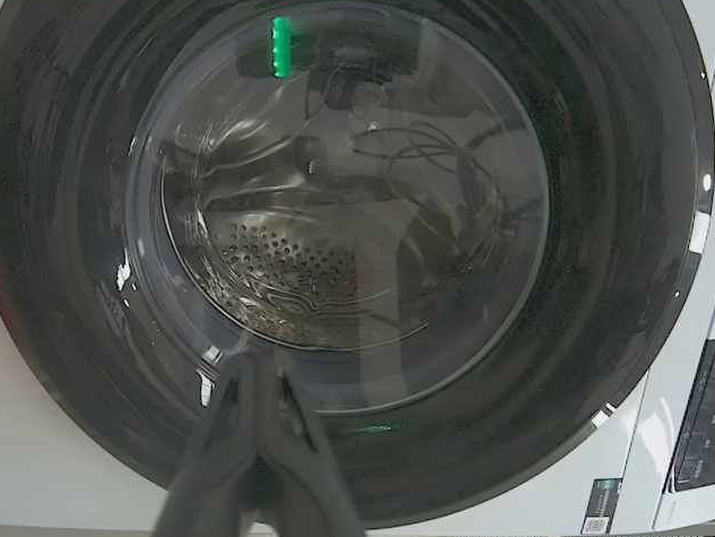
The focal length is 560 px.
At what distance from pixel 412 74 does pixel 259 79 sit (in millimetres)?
94

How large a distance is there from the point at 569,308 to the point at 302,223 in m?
0.181

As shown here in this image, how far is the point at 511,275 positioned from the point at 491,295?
0.019 m

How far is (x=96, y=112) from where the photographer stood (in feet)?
1.004

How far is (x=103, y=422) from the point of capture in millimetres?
382

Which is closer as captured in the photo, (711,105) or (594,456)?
(711,105)

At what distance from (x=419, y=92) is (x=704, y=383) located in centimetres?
29.7

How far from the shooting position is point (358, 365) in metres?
0.426

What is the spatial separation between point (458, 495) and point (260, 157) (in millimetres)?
280

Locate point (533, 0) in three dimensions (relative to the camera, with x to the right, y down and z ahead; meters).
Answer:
(0.090, -0.139, 0.299)

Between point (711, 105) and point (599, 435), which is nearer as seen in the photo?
point (711, 105)

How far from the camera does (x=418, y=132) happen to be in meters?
0.358

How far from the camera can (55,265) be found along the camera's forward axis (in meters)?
0.337

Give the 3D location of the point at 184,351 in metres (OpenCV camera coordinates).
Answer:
(-0.130, 0.063, 0.405)

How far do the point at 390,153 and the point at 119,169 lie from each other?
6.96 inches

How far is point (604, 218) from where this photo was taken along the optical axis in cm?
34.3

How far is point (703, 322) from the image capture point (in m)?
0.407

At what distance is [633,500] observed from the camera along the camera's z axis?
482mm

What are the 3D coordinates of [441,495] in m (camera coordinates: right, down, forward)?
(0.060, 0.166, 0.415)

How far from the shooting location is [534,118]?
33.9 cm
